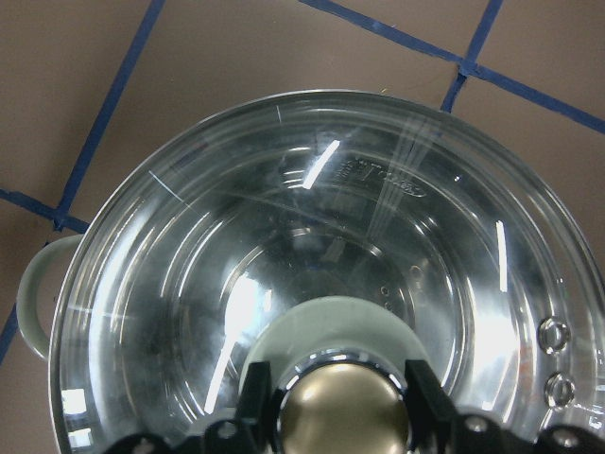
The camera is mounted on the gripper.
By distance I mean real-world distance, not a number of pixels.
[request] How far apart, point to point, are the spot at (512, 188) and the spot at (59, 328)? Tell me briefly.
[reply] Just about 21.8 cm.
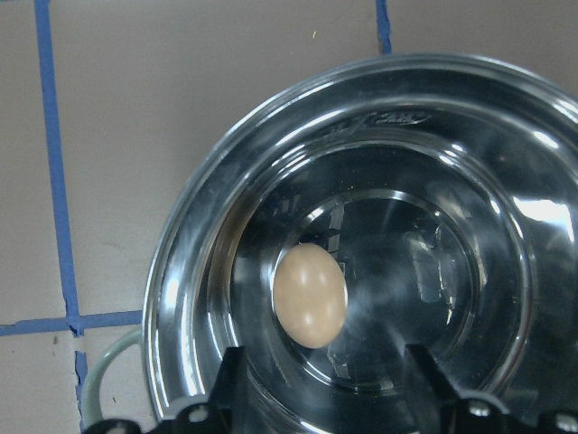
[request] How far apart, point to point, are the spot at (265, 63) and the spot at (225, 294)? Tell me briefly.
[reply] Just about 17.3 cm.
